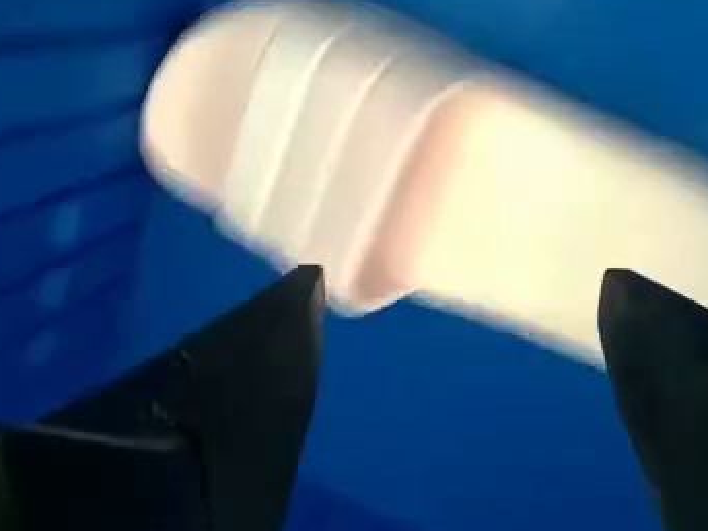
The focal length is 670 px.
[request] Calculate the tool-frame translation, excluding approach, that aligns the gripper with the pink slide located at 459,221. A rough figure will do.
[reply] Right by 0.01 m and down by 0.04 m.
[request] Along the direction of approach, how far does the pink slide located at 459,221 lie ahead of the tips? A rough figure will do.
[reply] About 0.13 m.
